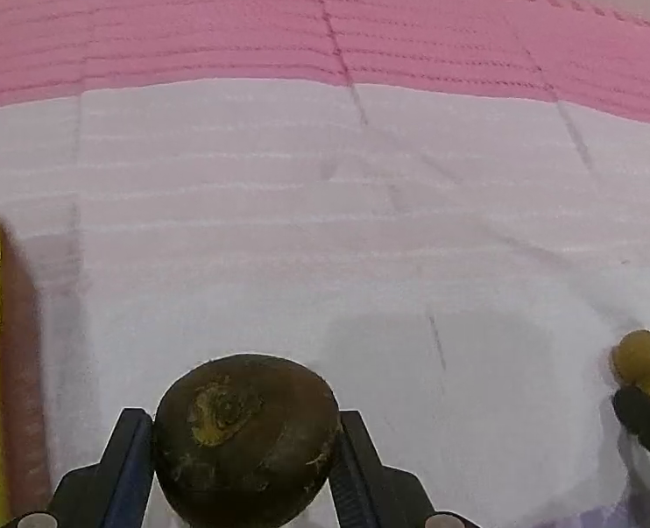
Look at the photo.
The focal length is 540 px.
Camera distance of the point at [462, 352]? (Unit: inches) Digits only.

8.8

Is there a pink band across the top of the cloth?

Yes, a pink band runs across the top of the cloth.

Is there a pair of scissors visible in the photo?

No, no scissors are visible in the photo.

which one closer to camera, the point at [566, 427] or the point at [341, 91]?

point at [566, 427]

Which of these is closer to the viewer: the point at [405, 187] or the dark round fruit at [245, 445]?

dark round fruit at [245, 445]

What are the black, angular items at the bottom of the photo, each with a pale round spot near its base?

They are the fingers of a gripper.

